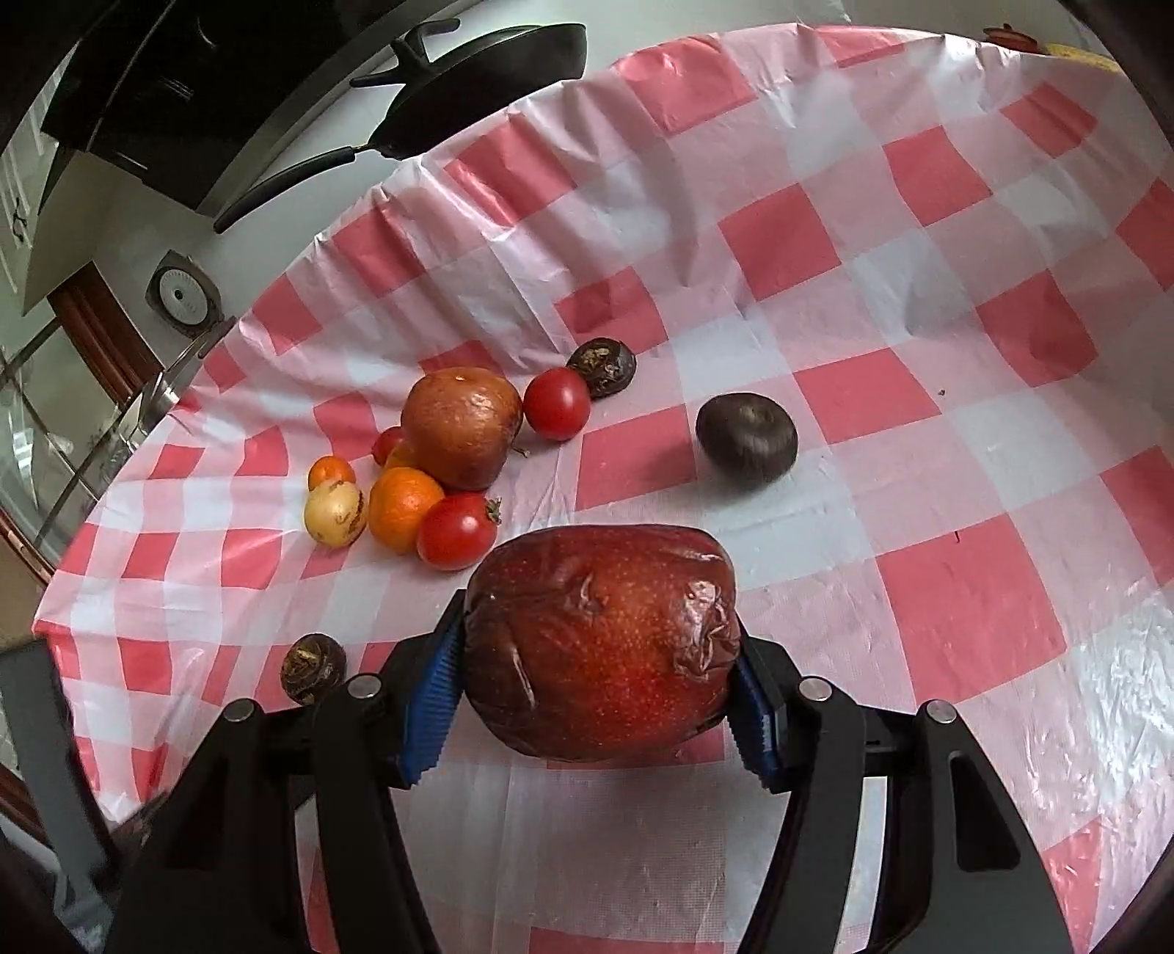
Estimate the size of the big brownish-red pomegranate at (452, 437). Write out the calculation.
Real size: about 5.9 cm
Edge pixels: (433, 476), (486, 370)
Size in the image = sqrt((486 - 433)^2 + (476 - 370)^2) = 119 px
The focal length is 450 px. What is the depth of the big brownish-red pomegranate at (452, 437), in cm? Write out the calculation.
Depth = focal length * real size / size in the image = 450 * 5.9 / 119 = 22.3 cm
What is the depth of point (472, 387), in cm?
21.0
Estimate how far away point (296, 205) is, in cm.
68.2
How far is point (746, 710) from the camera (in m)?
0.075
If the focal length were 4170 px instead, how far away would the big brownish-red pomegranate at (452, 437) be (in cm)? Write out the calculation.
Depth = focal length * real size / size in the image = 4170 * 5.9 / 119 = 206.7 cm
